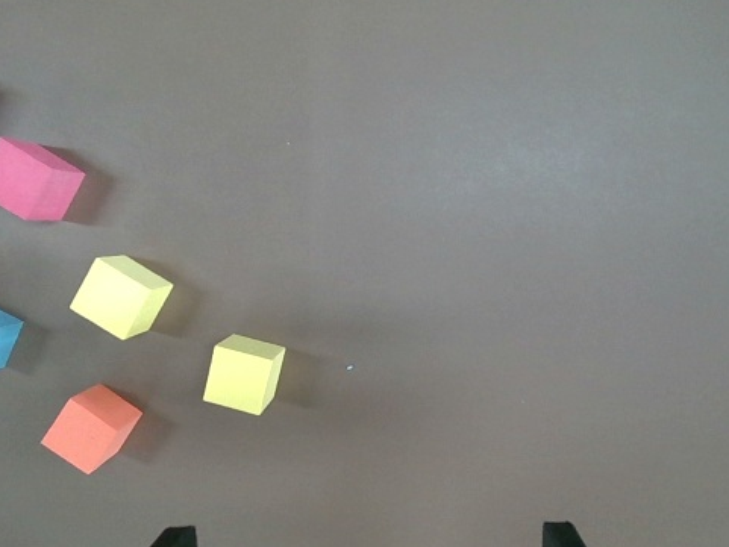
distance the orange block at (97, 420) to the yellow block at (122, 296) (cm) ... 13.6
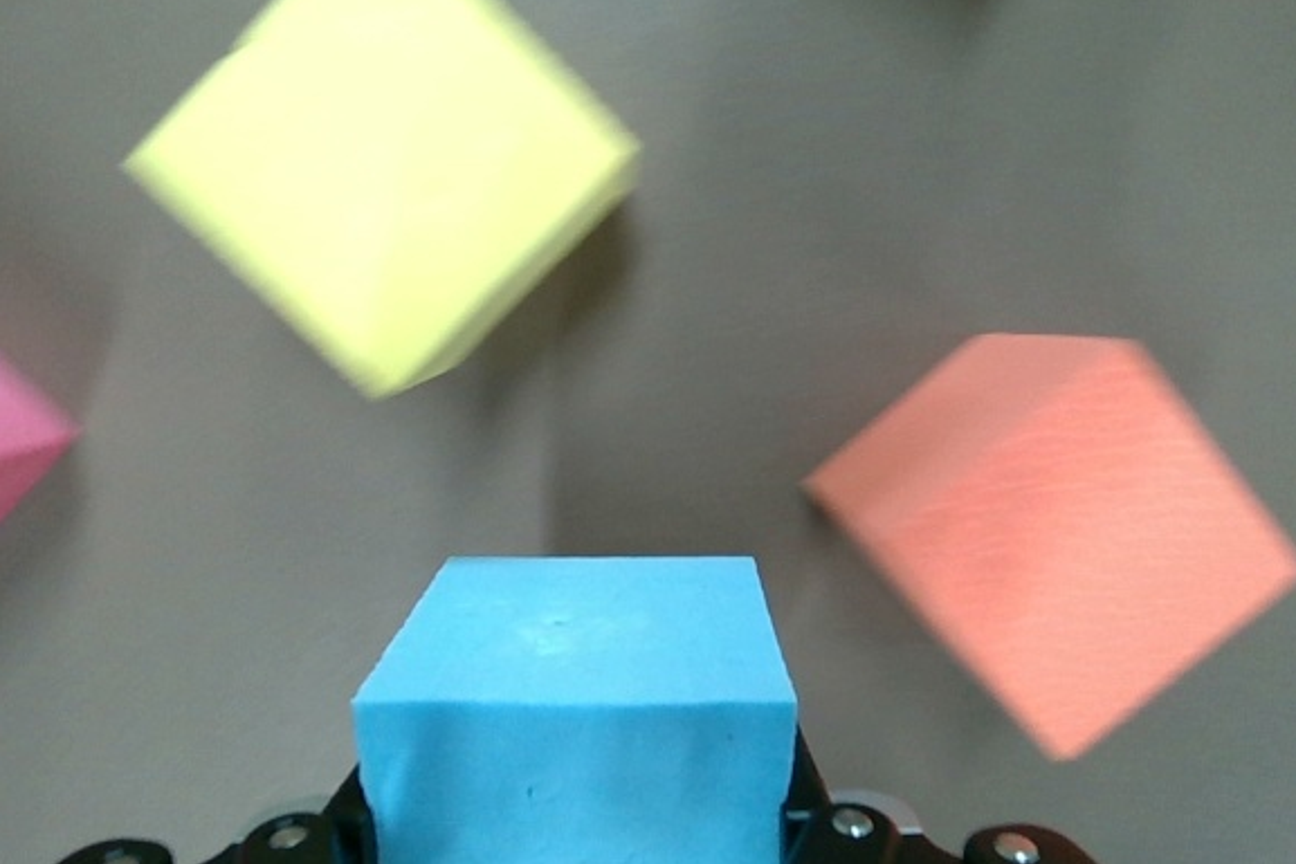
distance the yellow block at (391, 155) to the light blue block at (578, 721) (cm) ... 10.1
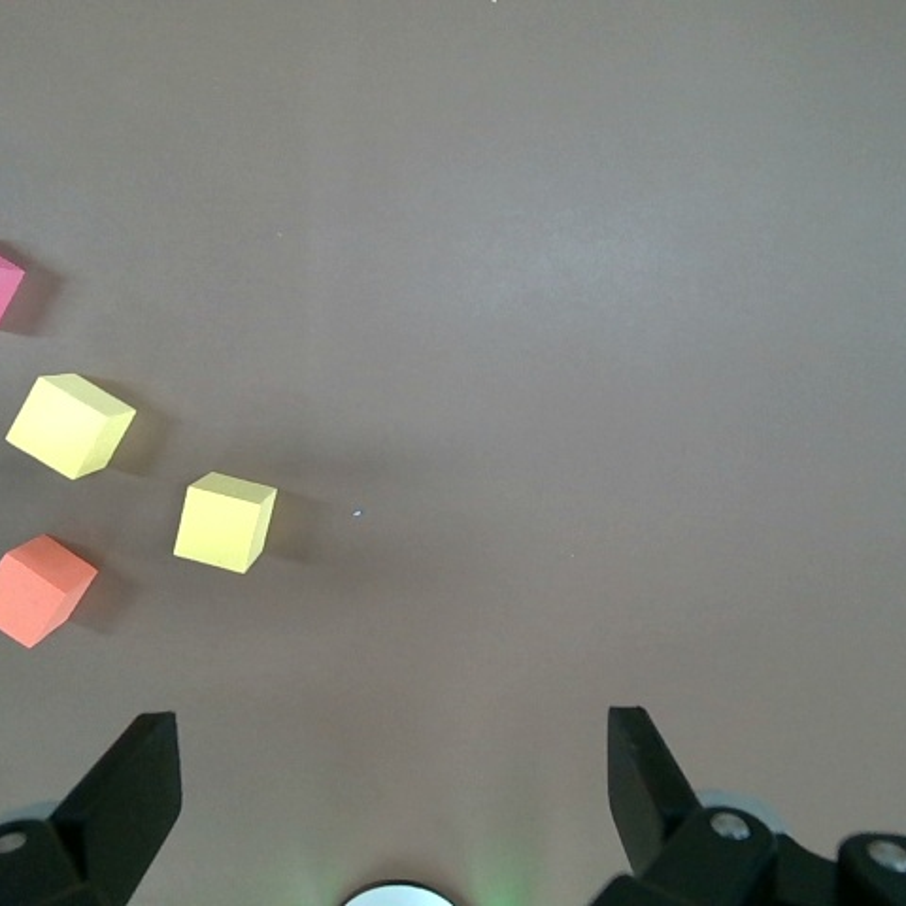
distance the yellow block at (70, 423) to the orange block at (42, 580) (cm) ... 13.7
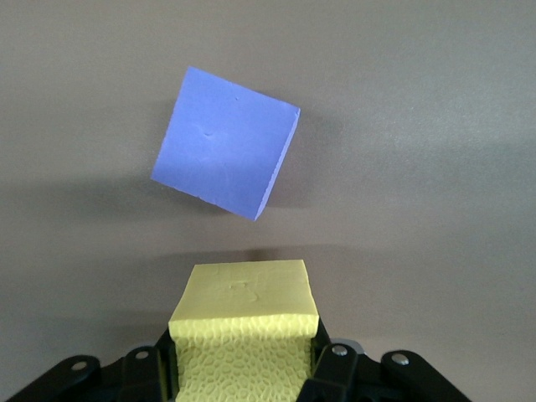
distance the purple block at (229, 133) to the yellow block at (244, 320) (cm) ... 8.7
